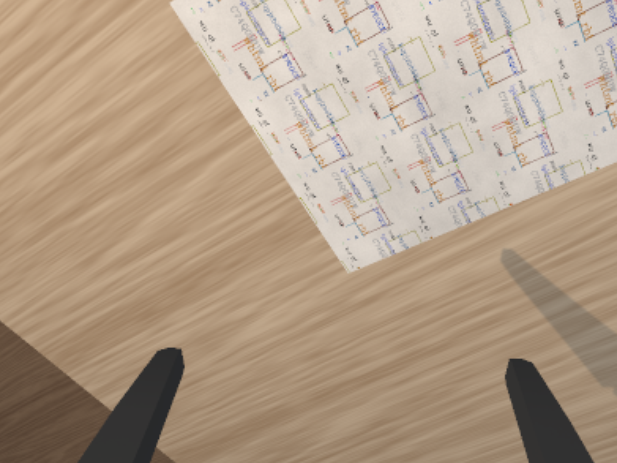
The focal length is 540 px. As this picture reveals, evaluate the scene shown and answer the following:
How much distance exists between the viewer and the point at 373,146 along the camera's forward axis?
0.34 m

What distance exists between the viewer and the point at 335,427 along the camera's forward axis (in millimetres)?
489

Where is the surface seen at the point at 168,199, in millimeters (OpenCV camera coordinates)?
(-96, -22, 386)

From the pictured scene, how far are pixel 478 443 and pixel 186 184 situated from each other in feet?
1.11

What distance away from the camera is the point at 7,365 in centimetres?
169.3

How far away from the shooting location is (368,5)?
0.989ft

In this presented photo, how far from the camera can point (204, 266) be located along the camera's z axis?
1.352 ft

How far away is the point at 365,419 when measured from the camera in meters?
0.48

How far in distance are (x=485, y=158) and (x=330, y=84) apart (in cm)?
10.8

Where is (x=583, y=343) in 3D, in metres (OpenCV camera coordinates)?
(0.214, 0.087, 0.405)

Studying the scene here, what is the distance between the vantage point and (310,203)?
0.37m

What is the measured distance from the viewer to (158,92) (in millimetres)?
346

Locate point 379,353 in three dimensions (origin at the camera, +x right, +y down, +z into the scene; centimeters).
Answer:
(5.8, 9.8, 43.6)

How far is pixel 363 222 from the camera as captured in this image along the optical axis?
37.4 cm
